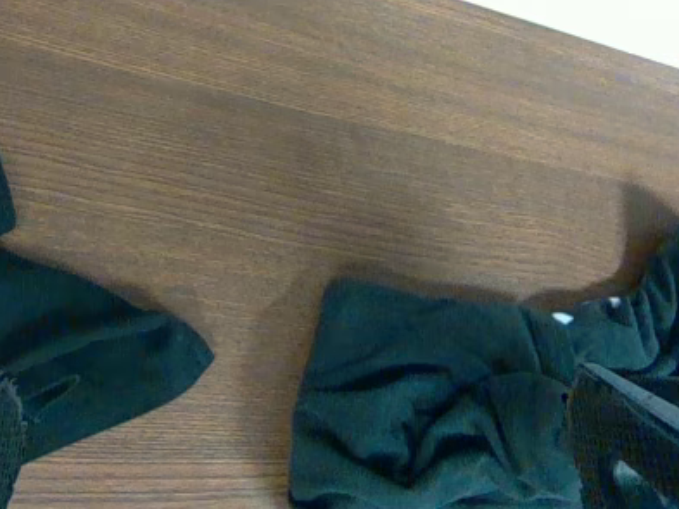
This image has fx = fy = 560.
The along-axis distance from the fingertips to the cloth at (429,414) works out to 0.178 metres.
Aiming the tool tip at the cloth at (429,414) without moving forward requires 0.080 metres to the right and 0.196 metres down.
